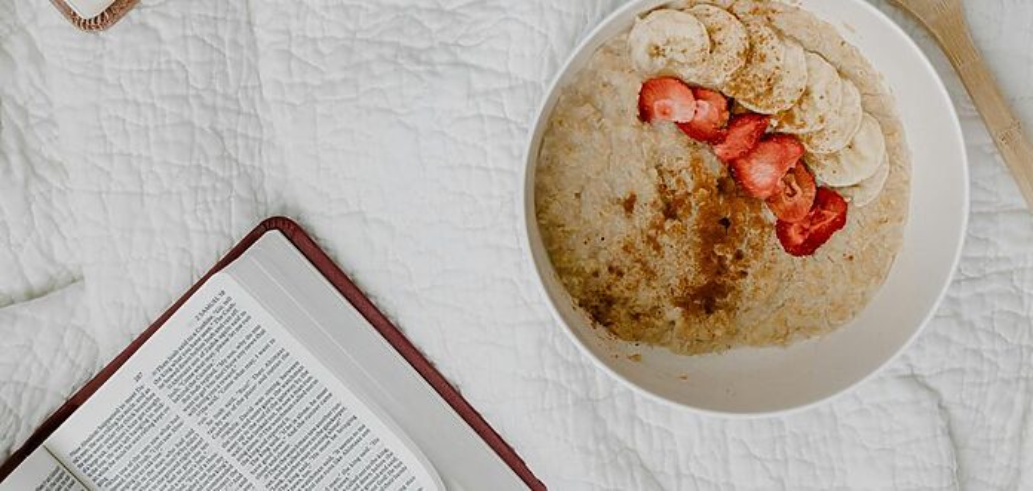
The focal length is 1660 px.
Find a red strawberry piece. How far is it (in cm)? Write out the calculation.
Position in the image: (766, 165)
Endpoints: (739, 186), (797, 140)
Apparent size = √((797 − 739)² + (186 − 140)²) = 74 px
Physical size ≈ 2.7 cm
Depth = focal length × physical size ÷ apparent size = 1660 × 2.7 ÷ 74 = 60.6 cm
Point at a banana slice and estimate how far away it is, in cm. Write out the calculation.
Position in the image: (769, 71)
Endpoints: (768, 25), (768, 113)
Apparent size = 113 − 25 = 88 px
Physical size ≈ 3.2 cm
Depth = focal length × physical size ÷ apparent size = 1660 × 3.2 ÷ 88 = 60.4 cm
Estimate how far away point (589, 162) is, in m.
0.612
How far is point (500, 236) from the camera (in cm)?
64.3
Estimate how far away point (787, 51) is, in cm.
60.4
